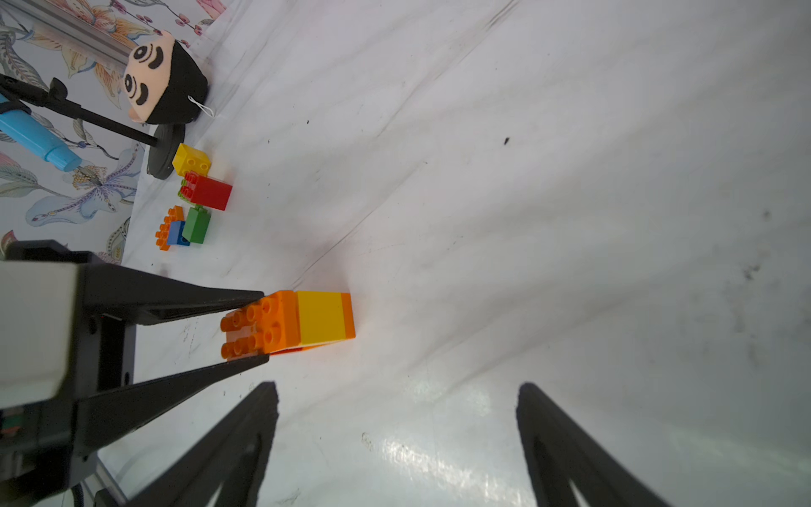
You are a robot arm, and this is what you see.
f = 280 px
> Left or right: which way must the jaws travel to line up with the thin orange plate seen at [347, 314]?
left
> Is the thin orange plate seen at [347, 314] beyond where the jaws end up after a 63 mm advance along their pointing direction?
yes
